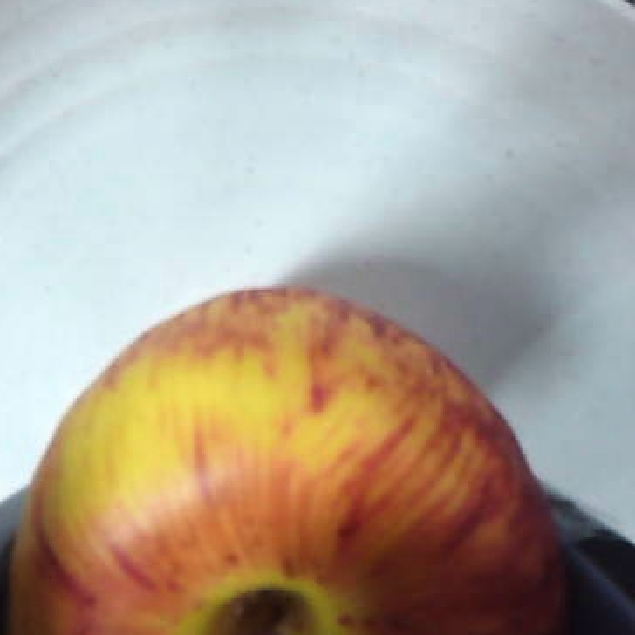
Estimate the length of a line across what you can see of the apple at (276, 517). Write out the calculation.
Actual size ~ 6.0 cm
Endpoints: (25, 517), (550, 517)
Apparent size = 550 - 25 = 525 px
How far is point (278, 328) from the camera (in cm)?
8.8
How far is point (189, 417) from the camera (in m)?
0.081
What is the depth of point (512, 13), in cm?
12.6
